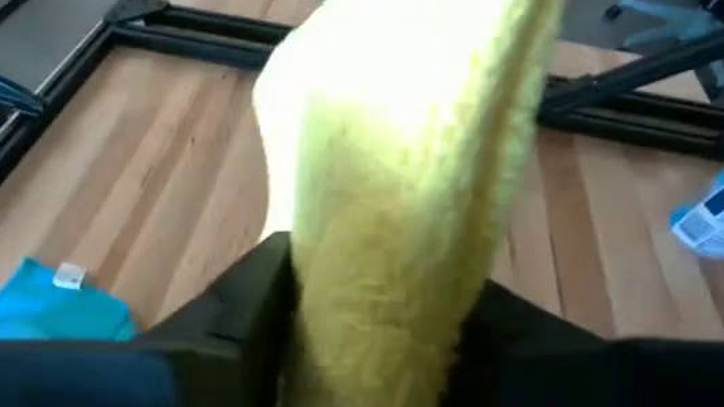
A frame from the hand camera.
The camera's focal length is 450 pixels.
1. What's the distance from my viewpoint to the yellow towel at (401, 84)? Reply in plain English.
Its depth is about 6.7 cm.
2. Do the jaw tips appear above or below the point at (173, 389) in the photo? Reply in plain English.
The jaw tips appear above the point at (173, 389) in the photo.
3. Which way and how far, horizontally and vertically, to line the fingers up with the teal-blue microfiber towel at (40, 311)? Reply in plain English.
Correction is 20.9 cm to the left and 14.9 cm down.
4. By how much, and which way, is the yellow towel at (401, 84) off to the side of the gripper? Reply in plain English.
0.4 cm to the right, roughly.
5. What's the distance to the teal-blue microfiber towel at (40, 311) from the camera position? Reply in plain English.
About 32.6 cm.
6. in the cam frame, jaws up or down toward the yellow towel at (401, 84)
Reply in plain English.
The gripper should go up.
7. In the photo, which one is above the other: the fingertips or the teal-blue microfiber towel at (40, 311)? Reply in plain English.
In the photo, the fingertips are above the teal-blue microfiber towel at (40, 311).
